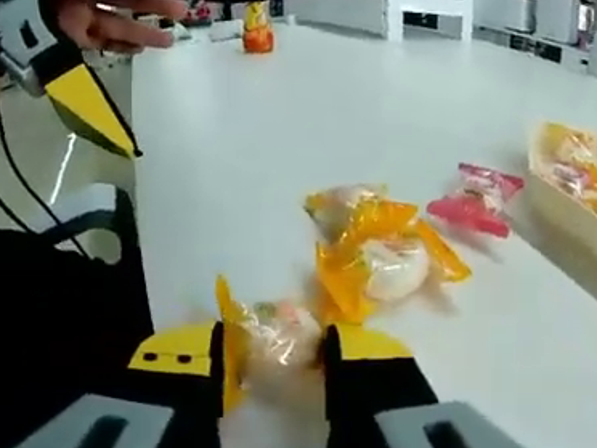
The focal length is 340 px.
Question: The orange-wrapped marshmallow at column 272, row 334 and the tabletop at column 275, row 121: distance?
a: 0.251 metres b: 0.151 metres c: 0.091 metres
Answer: a

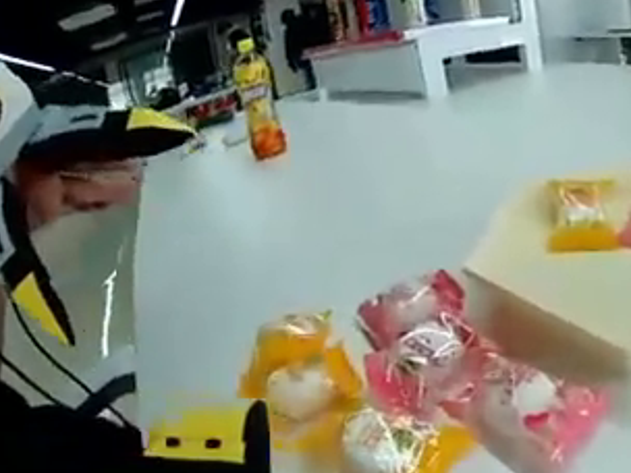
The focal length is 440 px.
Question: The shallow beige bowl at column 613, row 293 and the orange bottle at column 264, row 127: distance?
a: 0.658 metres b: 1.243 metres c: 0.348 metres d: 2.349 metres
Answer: a

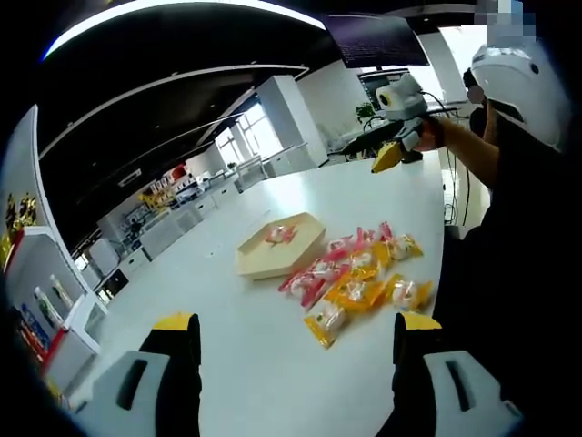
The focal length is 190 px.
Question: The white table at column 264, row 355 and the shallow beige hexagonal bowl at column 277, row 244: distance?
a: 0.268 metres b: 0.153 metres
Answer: a

